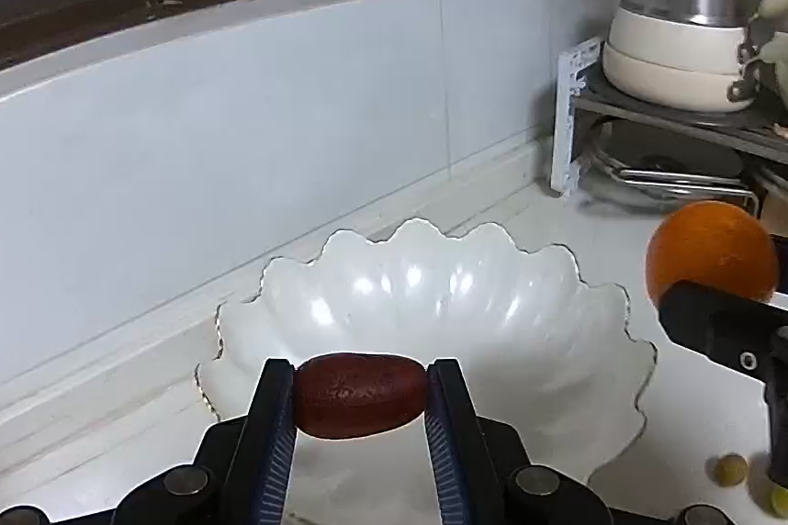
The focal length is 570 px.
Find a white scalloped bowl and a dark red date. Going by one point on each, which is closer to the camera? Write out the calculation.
White scalloped bowl: pixel (547, 355), depth ≈ 38.4 cm
Dark red date: pixel (343, 393), depth ≈ 11.5 cm
Depths: 11.5 < 38.4
Closer: dark red date
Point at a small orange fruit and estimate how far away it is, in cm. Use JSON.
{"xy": [711, 243], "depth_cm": 14.3}
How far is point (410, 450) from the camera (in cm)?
34.1
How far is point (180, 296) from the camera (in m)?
0.42
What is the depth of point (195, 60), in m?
0.36
